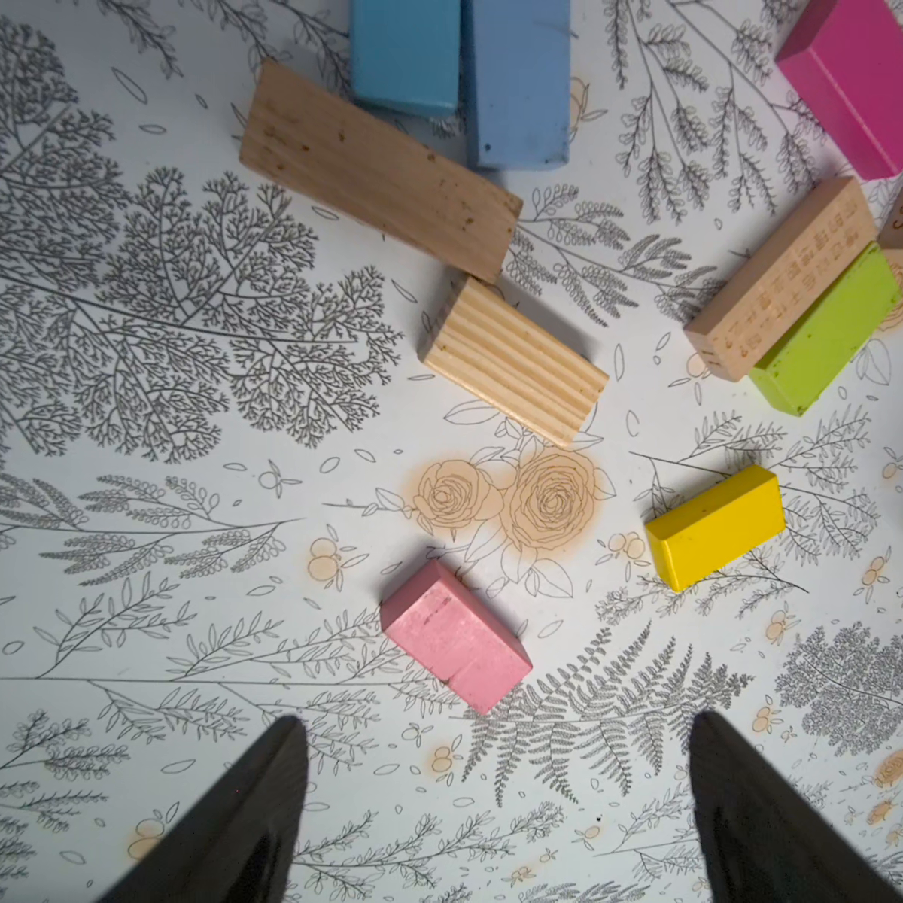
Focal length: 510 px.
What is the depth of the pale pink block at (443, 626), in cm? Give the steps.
True size: about 6.2 cm
Edges: (401, 585), (510, 691)
Apparent size = sqrt((510 - 401)^2 + (691 - 585)^2) = 152 px
Distance = focal length * true size / apparent size = 510 * 6.2 / 152 = 20.8 cm
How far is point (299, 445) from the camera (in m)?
0.169
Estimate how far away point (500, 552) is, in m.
0.204
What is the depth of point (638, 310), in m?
0.189
